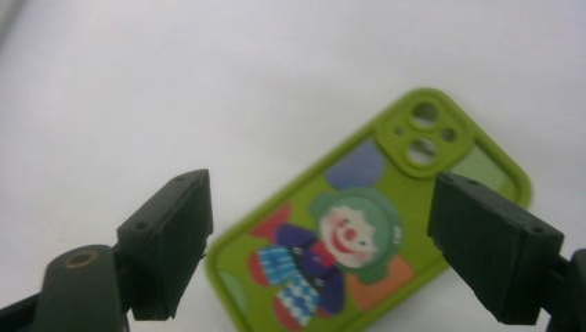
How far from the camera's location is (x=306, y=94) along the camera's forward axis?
17.8cm

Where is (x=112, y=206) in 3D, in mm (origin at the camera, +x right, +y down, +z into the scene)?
(-118, 27, 195)

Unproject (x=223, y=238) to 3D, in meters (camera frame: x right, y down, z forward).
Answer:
(-0.037, 0.039, 0.161)

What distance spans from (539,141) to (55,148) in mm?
298

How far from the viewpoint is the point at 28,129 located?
0.733 feet

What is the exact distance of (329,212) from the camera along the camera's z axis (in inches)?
5.88

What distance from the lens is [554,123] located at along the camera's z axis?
0.14m

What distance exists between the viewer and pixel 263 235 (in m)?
0.16

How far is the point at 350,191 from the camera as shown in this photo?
149 mm

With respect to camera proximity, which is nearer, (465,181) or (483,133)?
(465,181)

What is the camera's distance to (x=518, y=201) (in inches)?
5.20

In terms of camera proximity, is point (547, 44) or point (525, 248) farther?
point (547, 44)

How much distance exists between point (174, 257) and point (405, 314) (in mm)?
121

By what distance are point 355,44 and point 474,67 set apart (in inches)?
2.55

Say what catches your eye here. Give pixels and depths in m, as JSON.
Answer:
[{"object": "case", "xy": [366, 234], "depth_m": 0.143}]

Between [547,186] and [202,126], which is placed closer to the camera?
[547,186]

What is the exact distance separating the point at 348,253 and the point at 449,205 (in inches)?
2.66

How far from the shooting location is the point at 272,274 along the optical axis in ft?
0.49
